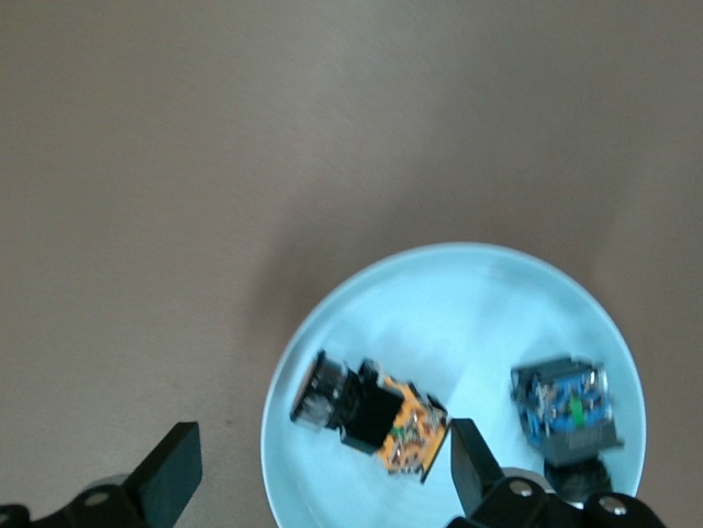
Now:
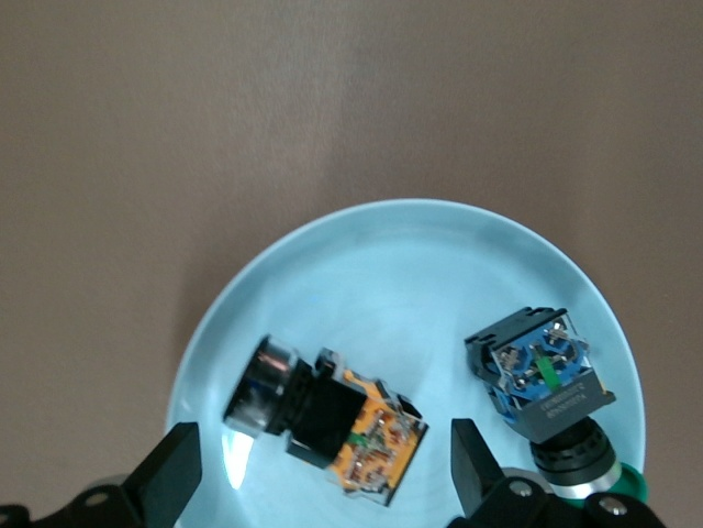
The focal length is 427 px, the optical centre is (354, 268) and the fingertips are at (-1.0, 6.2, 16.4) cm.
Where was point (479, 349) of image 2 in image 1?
[525, 380]
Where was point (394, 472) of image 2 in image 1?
[427, 457]
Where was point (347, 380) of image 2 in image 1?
[387, 384]
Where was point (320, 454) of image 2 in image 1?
[368, 444]
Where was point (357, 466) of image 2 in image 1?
[397, 453]
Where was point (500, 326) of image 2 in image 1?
[546, 366]
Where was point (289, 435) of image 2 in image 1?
[343, 429]
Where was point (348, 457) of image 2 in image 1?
[391, 445]
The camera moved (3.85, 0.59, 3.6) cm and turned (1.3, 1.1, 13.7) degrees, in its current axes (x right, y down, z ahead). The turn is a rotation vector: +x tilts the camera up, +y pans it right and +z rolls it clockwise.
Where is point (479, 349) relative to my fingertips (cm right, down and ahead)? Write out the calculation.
In image 1: (525, 380)
Lens distortion: small
Corrected for the turn = (525, 380) rotated by (-1.3, -1.1, -13.7) degrees = (539, 347)
Shift in x = 539 - 479 = 60 px
Pixels from centre = 539 - 354 = 185 px
Depth = (focal length * move right - pixels from centre * move ahead) / shift = (427 * 3.85 - 185 * 3.6) / 60 = (1643.95 - 666) / 60 = 977.95 / 60 = 16.3 cm
Right of the camera = (x - centre x) * depth / focal length = (479 - 354) * 16.3 / 427 = 4.8 cm
Down from the camera = (y - centre y) * depth / focal length = (349 - 268) * 16.3 / 427 = 3.1 cm
Offset = (right, down, depth) - fingertips = (4.8, 3.1, 16.3) - (-1.0, 6.2, 16.4) = (5.8, -3.1, -0.1) cm
Between the fingers? no
